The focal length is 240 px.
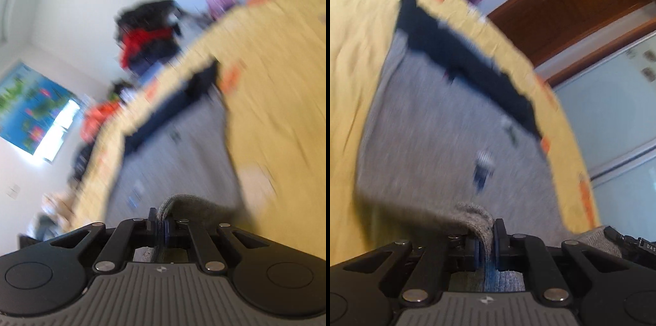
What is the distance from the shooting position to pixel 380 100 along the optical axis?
0.222m

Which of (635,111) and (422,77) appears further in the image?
(635,111)

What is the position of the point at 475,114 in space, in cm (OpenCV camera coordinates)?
(-2.7, -7.5, 36.8)

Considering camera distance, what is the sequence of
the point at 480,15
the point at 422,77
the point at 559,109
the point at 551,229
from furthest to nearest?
the point at 559,109 > the point at 480,15 > the point at 551,229 > the point at 422,77

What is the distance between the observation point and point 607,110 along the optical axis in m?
1.313

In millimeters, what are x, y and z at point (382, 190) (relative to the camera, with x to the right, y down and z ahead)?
(-89, 22, 179)

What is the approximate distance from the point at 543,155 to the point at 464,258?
0.457 meters

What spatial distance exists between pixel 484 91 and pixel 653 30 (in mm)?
1649

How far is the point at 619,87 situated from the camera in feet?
4.297

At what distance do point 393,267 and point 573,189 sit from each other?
0.630m

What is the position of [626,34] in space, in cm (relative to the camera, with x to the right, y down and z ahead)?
(95.0, -90.9, 132.8)

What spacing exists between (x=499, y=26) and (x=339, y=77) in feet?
8.087

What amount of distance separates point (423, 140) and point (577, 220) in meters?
0.462

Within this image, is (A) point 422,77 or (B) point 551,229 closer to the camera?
(A) point 422,77

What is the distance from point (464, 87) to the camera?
14.84 inches

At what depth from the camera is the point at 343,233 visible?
0.146m

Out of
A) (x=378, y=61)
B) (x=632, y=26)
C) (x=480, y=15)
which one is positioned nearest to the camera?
(x=378, y=61)

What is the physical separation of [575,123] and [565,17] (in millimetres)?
1579

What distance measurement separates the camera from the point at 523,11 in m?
2.117

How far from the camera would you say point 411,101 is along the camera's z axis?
26.1 cm

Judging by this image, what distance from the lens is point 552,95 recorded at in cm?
99.0

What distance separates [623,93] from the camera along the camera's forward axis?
1.274 m
